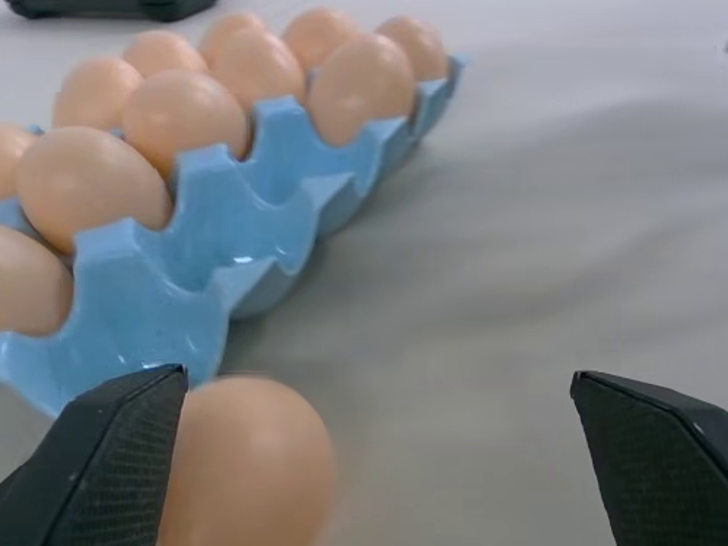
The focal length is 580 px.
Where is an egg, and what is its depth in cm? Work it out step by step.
Position in the image: (83, 180)
Edges: (21, 201), (152, 167)
Size in pixels = √((152 - 21)² + (201 - 167)²) = 135 px
True size ≈ 4.1 cm
Distance from the camera = focal length · true size / size in pixels = 580 · 4.1 / 135 = 17.6 cm
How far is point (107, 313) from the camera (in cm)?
16.2
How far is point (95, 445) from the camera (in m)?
0.067
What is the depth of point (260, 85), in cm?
22.7
